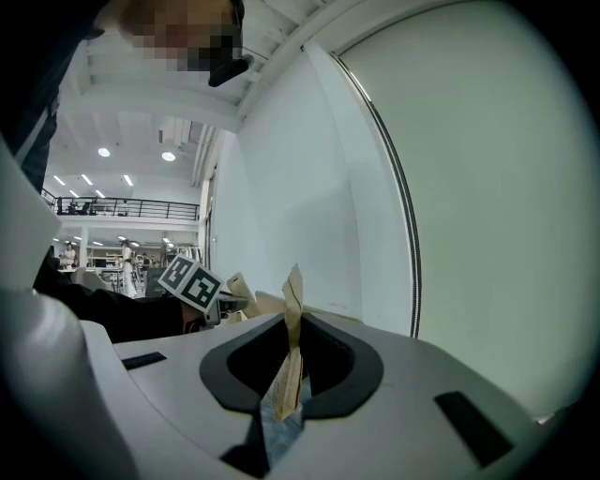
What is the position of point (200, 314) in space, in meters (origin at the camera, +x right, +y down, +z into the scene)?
(-0.167, 0.123, 0.193)

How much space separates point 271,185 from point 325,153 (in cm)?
36.3

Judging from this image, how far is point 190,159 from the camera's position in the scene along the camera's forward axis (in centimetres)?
463.7

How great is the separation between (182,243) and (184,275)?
703.6cm

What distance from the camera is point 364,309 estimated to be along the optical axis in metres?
0.305

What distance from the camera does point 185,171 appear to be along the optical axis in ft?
16.345

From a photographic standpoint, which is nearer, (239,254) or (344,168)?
(344,168)

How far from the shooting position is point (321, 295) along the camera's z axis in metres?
0.438

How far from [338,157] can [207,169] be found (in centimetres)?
617.9

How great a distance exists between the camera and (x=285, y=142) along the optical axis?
650 mm

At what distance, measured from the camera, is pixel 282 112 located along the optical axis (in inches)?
27.50

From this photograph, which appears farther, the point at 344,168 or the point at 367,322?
the point at 344,168

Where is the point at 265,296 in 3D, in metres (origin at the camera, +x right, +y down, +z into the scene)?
(-0.167, 0.274, 0.662)

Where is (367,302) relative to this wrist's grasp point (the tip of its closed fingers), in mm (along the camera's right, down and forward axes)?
(167, 92, 195)

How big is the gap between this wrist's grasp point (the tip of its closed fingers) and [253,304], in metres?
0.287

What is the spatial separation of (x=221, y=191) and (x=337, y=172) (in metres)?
1.866

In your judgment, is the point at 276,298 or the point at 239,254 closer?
the point at 276,298

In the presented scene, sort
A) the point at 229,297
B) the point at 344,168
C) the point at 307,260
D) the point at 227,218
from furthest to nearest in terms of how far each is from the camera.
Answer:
the point at 227,218
the point at 307,260
the point at 344,168
the point at 229,297

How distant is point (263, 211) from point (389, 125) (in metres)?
0.729

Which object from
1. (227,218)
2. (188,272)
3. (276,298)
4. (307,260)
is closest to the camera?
(188,272)

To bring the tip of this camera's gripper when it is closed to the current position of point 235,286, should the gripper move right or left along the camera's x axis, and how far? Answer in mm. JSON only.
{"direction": "left", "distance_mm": 147}

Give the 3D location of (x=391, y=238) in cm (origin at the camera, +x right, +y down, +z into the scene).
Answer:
(19.5, -0.6, 27.1)

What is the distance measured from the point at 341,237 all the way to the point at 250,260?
25.76 inches

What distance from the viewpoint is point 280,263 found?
2.027 ft

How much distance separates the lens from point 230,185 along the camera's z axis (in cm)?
140.0

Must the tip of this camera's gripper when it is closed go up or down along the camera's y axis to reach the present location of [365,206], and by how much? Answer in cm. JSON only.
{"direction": "up", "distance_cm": 13.8}

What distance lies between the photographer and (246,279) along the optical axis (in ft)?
3.008
